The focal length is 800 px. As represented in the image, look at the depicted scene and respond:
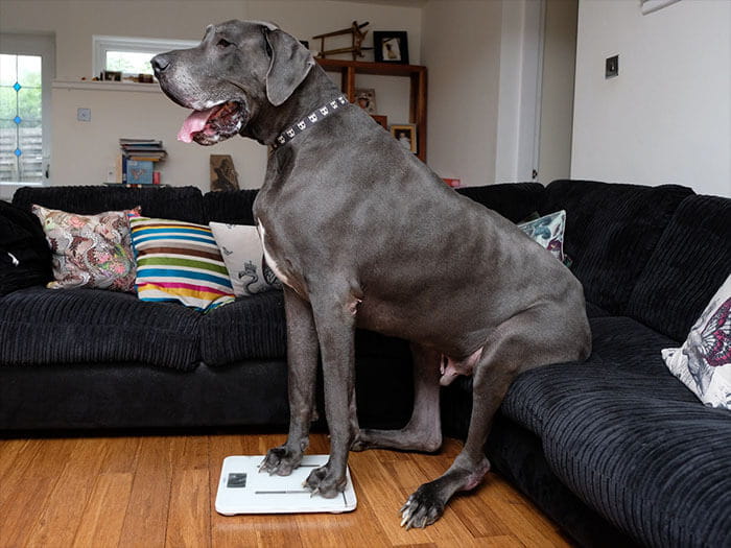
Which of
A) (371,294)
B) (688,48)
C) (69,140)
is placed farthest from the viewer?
(69,140)

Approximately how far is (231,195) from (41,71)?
4.52 metres

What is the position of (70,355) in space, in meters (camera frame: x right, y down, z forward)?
(-0.89, 0.25, 2.41)

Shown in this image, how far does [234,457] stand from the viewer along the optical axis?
227 cm

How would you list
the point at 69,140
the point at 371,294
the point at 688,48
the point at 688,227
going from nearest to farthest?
1. the point at 371,294
2. the point at 688,227
3. the point at 688,48
4. the point at 69,140

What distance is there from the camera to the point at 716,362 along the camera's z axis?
71.7 inches

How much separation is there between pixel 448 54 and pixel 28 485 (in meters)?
5.18

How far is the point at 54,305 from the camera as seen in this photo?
247 centimetres

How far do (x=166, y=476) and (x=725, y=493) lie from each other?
1502 mm

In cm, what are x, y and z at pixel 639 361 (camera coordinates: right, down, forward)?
(73, 23, 213)

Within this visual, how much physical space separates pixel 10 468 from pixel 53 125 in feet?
14.9

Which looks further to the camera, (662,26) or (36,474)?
(662,26)

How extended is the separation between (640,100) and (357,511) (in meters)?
2.38

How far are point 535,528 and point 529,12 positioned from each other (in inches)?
155

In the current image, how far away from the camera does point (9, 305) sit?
8.05 ft

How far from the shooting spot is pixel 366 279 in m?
1.95

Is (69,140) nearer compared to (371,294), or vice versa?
(371,294)

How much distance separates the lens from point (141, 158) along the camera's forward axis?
623 centimetres

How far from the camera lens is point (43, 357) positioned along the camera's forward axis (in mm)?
2400

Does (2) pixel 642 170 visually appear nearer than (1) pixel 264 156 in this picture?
Yes

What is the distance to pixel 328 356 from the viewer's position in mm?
1948

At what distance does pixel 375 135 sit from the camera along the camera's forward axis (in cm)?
198

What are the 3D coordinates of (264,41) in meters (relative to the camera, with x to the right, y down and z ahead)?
(-0.24, -0.55, 1.89)
